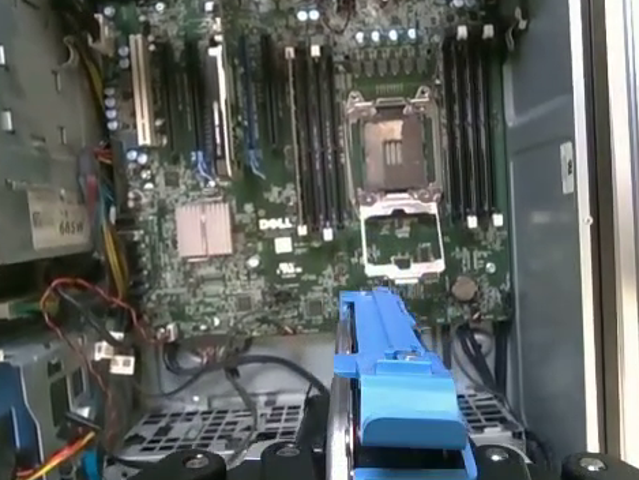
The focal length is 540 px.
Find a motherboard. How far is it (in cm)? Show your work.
Position in the image: (304, 120)
Edge pixels: (119, 150), (502, 128)
Size in pixels = √((502 - 119)² + (150 - 128)²) = 384 px
Real size ≈ 31.5 cm
Depth = focal length × real size / size in pixels = 540 × 31.5 / 384 = 44.3 cm
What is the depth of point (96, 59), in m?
0.430
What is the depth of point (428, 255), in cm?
45.0
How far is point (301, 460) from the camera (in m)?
0.103
